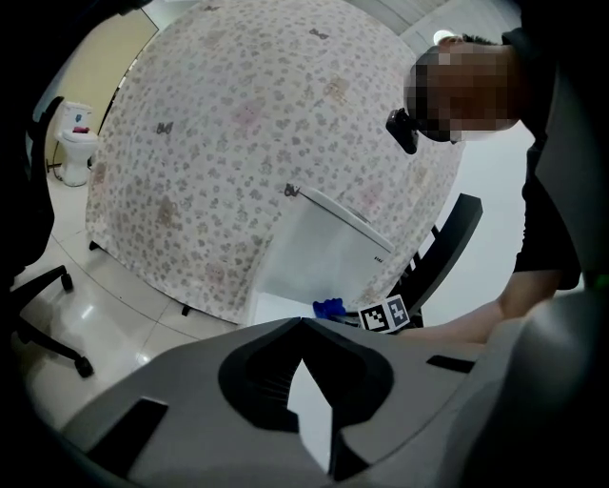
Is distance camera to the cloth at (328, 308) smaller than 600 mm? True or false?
True.
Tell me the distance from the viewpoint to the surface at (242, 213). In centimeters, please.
Its depth is about 51.0 cm.
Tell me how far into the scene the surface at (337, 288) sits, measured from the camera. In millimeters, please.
That's 441 mm.
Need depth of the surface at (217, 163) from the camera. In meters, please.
I'd say 0.429 m.
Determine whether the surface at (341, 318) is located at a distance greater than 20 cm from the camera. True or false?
True.
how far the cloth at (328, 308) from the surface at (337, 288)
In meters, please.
0.072 m or so.
